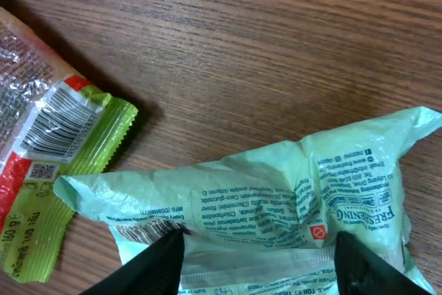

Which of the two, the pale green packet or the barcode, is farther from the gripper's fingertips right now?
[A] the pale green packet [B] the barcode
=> [B]
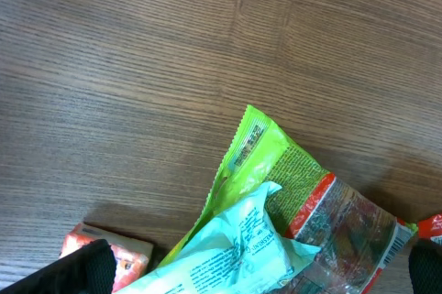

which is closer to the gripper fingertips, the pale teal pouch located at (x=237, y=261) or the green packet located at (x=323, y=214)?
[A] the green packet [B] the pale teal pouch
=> [B]
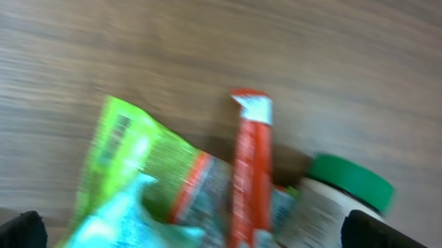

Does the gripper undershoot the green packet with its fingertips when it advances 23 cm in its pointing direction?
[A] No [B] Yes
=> [A]
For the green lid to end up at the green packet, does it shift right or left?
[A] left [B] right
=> [A]
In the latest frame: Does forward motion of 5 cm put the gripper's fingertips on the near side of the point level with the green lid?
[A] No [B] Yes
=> [B]
